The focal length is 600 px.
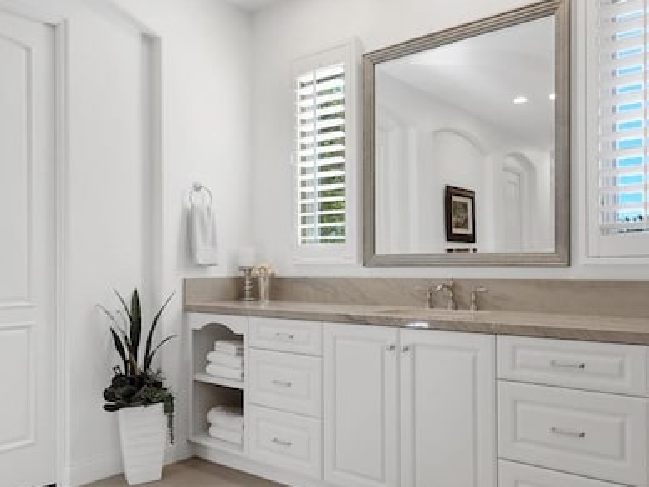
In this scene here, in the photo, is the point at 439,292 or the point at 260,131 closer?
the point at 439,292

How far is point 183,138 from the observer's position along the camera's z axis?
139 inches

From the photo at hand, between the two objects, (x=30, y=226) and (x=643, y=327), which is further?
(x=30, y=226)

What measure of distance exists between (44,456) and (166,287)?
3.45 ft

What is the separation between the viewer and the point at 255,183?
393cm

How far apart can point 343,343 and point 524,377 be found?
847mm

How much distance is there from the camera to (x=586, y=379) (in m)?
2.05

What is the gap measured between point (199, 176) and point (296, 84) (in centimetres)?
81

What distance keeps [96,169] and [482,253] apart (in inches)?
79.7

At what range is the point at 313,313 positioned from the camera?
2.84m

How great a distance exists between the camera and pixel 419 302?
308 cm

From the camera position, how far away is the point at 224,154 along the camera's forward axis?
3.79 metres

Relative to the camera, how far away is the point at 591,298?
252cm

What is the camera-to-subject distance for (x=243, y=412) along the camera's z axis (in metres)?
3.37

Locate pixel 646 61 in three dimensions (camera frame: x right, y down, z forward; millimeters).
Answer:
(1273, -719, 2392)

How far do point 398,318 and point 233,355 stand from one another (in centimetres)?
113

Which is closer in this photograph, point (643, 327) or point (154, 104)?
point (643, 327)

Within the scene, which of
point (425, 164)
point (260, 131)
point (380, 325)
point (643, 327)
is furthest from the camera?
point (260, 131)

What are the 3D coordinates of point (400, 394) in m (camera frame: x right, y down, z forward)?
(0.32, 0.64, 2.53)

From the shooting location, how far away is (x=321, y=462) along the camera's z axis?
2.82 m

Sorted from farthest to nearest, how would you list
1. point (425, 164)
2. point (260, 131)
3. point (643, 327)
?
point (260, 131), point (425, 164), point (643, 327)

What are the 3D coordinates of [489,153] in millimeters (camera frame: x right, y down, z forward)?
(778, -424, 2853)

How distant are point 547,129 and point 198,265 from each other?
205cm
